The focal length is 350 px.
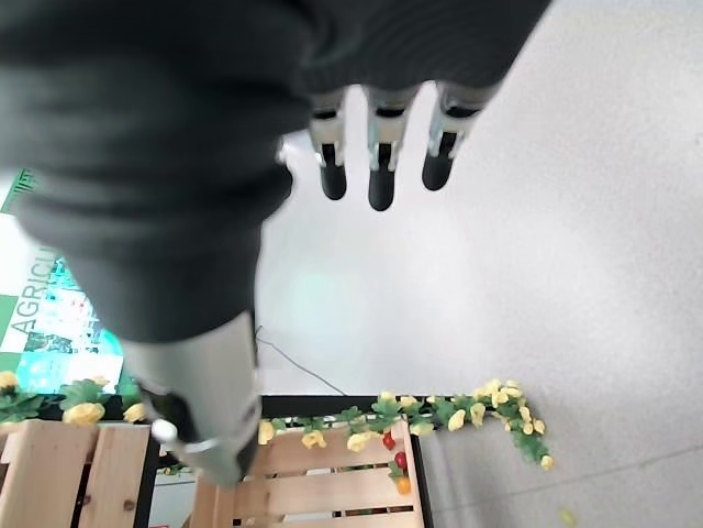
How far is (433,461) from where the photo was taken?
3.550 feet

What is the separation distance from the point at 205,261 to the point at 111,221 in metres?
0.02

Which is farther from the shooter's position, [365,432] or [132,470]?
[365,432]

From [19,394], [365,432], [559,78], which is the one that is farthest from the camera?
[559,78]

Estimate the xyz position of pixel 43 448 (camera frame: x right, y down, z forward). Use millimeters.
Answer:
(-380, 218, 448)

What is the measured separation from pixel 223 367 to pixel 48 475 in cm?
54.3

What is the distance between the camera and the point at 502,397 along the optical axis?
0.72 metres

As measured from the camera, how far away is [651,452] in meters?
0.59

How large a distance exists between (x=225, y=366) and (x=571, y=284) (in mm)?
884

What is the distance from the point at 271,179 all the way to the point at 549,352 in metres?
0.90

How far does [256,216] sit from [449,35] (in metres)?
0.06

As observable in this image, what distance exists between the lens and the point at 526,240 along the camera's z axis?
0.90 metres

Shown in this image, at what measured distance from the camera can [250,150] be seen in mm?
64

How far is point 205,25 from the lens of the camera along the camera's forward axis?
0.164 feet

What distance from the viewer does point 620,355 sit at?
2.190 ft

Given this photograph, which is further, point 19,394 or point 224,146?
point 19,394

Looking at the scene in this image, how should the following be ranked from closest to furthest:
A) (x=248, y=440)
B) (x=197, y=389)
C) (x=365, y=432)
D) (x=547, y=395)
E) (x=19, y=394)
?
(x=197, y=389) → (x=248, y=440) → (x=19, y=394) → (x=365, y=432) → (x=547, y=395)

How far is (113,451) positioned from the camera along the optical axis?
517 millimetres

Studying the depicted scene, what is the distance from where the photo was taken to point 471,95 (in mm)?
103

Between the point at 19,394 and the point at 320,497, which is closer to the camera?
the point at 19,394

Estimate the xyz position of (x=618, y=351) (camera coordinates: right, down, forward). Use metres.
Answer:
(0.549, 0.137, 0.671)

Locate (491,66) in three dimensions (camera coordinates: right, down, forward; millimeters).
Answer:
(38, -52, 84)

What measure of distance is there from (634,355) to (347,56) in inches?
32.37
